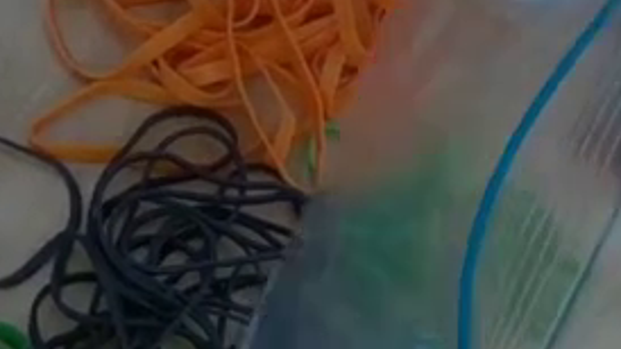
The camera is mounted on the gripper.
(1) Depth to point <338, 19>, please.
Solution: Roughly 28.3cm from the viewpoint.
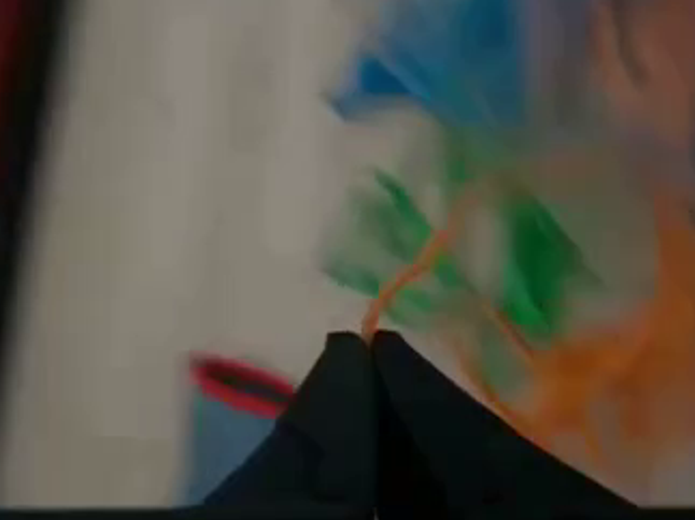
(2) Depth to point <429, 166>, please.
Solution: Roughly 29.2cm from the viewpoint.
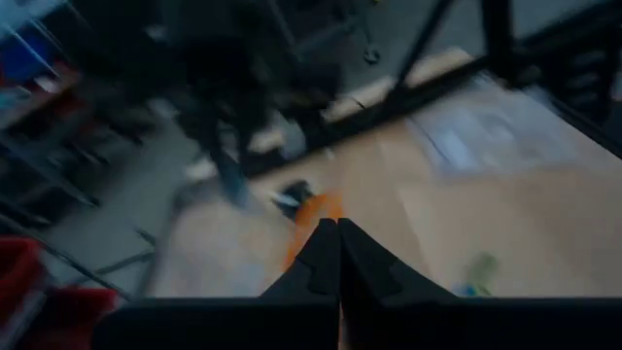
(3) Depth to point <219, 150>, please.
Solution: Roughly 22.5cm from the viewpoint.
